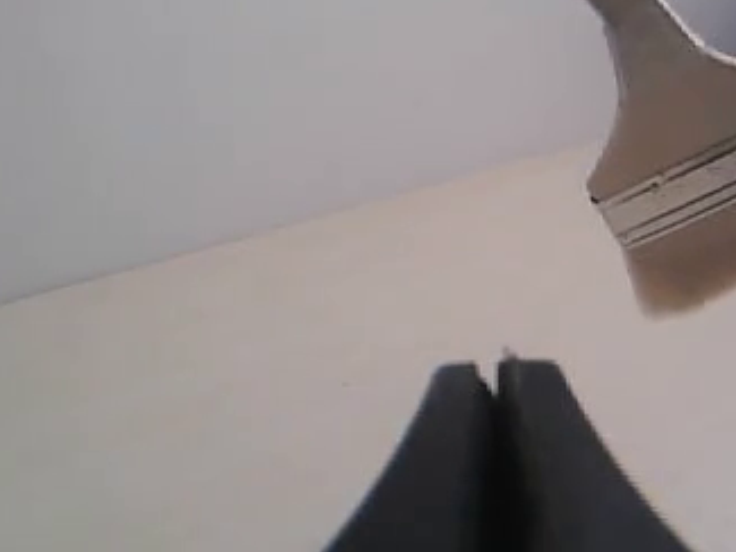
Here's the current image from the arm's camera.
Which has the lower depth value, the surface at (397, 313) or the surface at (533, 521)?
the surface at (533, 521)
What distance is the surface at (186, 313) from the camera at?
72.7 cm
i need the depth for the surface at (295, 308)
72.3 cm
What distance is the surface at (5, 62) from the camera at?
69.3 cm
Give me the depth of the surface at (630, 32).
26.1 cm
